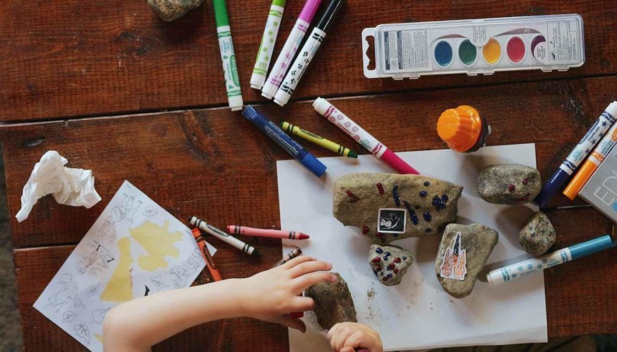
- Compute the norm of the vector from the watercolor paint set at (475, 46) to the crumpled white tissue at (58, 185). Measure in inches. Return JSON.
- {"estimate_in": 18.5}
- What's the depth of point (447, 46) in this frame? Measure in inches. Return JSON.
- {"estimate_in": 34.4}
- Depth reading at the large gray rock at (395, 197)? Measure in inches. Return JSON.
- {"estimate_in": 33.9}
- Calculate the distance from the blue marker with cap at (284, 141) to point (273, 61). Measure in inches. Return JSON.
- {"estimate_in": 3.5}
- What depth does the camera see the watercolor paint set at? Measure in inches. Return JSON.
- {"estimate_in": 34.3}
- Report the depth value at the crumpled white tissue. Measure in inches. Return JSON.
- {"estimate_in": 34.2}
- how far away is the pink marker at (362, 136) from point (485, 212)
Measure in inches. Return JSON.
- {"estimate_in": 6.3}
